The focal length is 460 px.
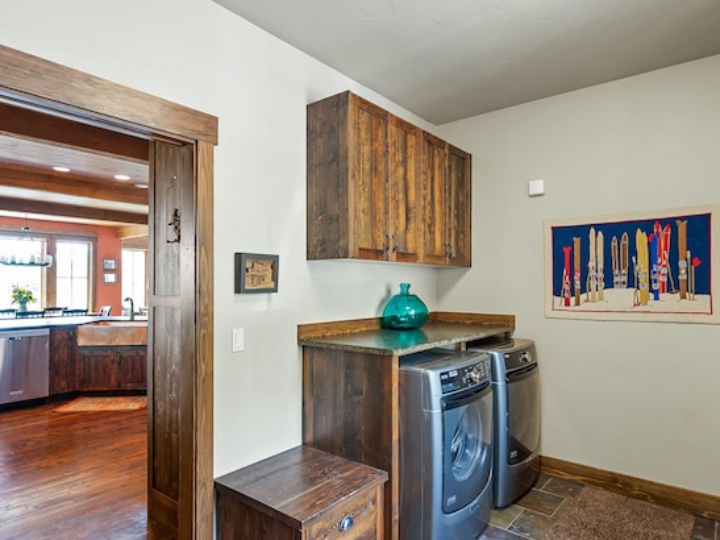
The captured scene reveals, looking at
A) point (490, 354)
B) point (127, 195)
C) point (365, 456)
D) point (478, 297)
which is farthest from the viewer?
point (127, 195)

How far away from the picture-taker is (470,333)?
9.74 ft

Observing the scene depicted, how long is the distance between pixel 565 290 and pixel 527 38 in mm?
1664

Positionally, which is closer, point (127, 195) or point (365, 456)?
point (365, 456)

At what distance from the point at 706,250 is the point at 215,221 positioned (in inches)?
111

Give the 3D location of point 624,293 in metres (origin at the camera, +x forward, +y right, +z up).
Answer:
(3.02, 1.73, -0.15)

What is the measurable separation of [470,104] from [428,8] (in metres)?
1.34

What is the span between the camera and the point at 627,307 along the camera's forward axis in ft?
9.87

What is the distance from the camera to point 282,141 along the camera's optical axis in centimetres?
259

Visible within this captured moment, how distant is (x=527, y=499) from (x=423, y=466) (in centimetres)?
117

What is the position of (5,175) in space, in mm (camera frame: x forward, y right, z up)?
(5147, -3876, 1029)

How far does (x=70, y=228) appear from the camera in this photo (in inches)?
350

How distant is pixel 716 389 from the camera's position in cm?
271

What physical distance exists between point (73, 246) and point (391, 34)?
8.71 metres

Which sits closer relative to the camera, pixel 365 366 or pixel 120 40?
pixel 120 40

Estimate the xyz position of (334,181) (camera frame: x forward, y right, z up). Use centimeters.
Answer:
(262, -14, 50)

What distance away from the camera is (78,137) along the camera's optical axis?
11.0ft

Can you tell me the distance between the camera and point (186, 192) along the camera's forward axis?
235cm

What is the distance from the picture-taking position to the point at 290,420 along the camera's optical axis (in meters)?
2.59

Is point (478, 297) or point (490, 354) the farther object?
point (478, 297)

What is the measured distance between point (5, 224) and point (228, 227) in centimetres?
815

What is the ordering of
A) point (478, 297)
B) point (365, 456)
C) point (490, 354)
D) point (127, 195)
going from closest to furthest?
point (365, 456) → point (490, 354) → point (478, 297) → point (127, 195)

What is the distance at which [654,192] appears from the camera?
293 centimetres
